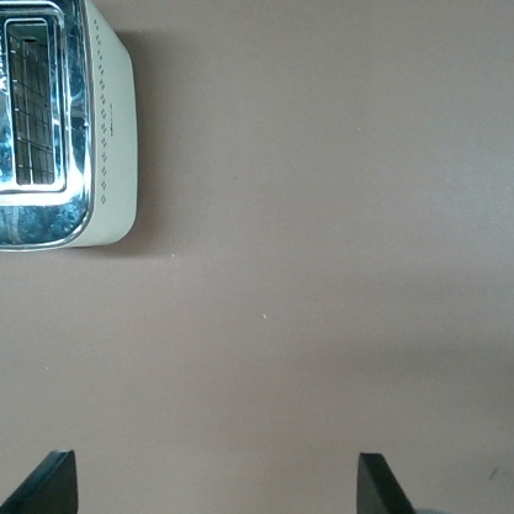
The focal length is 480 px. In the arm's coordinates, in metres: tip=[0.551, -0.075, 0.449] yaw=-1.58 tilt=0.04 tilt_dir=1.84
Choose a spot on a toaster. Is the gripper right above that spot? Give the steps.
Toaster: pixel (27, 117)
Where the gripper would land: (251, 314)
Gap right in the picture ≈ -0.203 m
Gap up in the picture ≈ 0.210 m
Picture right, in the arm's axes = (cos(yaw), sin(yaw)) = (cos(-1.58), sin(-1.58)) = (-0.009, -1.000)
Picture up, in the arm's axes = (-sin(yaw), cos(yaw)) = (1.000, -0.009)
Move = gap right × picture right + gap up × picture up = -0.203 × (-0.009, -1.000) + 0.210 × (1.000, -0.009) = (0.212, 0.201) m
New position = tip + move = (0.551, -0.075) + (0.212, 0.201) = (0.763, 0.126) m
Distance to move = √(0.212² + 0.201²) = 0.292 m
Lined up (within 0.02 m)? 0.292 ≥ 0.02, so no
